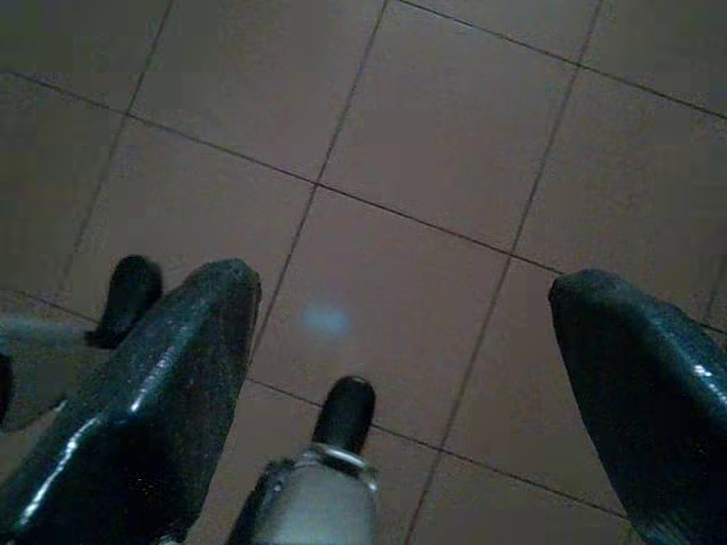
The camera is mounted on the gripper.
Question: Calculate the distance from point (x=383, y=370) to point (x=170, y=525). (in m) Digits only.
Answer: 0.592

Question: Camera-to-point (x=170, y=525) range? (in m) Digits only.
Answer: 0.067

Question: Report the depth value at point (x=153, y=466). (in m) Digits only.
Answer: 0.061

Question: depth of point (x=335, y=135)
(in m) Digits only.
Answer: 0.668

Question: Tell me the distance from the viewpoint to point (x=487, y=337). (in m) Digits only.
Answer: 0.651

